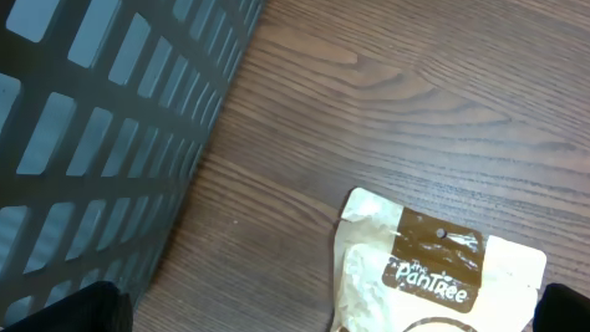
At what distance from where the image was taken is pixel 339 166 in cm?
32.6

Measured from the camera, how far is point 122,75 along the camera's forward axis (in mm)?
161

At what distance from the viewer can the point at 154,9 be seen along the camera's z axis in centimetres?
16.3

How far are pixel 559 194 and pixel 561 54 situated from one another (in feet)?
0.375

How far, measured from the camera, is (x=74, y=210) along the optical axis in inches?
6.51

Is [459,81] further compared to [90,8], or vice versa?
[459,81]

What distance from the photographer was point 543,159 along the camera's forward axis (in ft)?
1.014

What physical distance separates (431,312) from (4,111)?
0.286m

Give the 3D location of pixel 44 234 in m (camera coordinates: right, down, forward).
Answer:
(-0.093, 0.026, 0.156)

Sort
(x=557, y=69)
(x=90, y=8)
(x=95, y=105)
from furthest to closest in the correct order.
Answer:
(x=557, y=69) > (x=95, y=105) > (x=90, y=8)

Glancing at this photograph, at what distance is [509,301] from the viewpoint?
0.292 m

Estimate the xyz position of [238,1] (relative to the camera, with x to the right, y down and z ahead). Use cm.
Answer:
(-3.5, -10.3, 25.4)

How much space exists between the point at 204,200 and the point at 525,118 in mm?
268

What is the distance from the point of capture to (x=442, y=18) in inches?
12.82

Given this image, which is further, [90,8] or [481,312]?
[481,312]

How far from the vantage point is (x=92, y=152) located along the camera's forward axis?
0.162 metres

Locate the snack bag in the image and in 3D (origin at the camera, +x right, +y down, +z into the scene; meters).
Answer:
[442, 287], at (0.110, 0.091, 0.293)

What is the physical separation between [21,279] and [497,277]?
0.294 m
